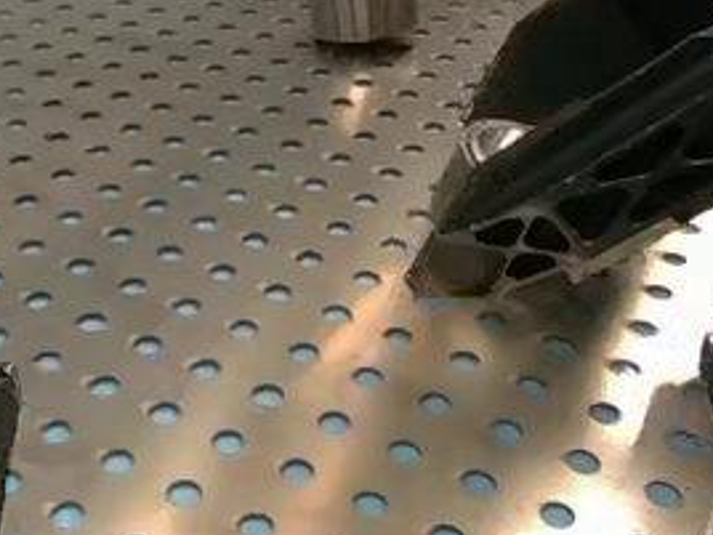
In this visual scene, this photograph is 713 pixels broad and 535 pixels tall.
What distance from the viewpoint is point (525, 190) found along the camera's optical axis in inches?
8.65

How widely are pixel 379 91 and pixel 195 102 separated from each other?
0.186 feet

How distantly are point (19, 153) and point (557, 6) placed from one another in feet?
0.489

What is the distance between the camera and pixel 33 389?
0.212 m

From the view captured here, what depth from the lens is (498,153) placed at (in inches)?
9.25

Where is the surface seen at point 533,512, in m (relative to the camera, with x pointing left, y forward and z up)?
(-0.031, 0.195, -0.044)

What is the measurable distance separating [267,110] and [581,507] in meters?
0.165

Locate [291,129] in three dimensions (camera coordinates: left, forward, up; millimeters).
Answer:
(19, 306, 40)

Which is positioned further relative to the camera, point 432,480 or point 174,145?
point 174,145

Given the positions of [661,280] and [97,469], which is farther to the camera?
[661,280]

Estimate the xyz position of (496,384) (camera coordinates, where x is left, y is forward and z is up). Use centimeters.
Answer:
(-2.8, 22.0, -2.4)

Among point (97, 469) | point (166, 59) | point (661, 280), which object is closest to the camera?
point (97, 469)

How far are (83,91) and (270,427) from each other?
0.160 metres

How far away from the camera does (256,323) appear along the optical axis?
0.231 meters

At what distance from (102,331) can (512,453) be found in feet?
0.296

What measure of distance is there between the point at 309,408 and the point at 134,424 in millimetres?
35

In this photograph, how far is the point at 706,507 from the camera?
199 mm

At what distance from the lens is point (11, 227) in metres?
0.259

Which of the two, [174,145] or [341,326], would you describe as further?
[174,145]

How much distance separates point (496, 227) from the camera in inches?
9.04

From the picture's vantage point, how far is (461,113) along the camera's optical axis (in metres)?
0.319

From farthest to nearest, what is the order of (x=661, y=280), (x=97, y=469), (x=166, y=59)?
(x=166, y=59) > (x=661, y=280) > (x=97, y=469)

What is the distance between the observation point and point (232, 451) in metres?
0.201
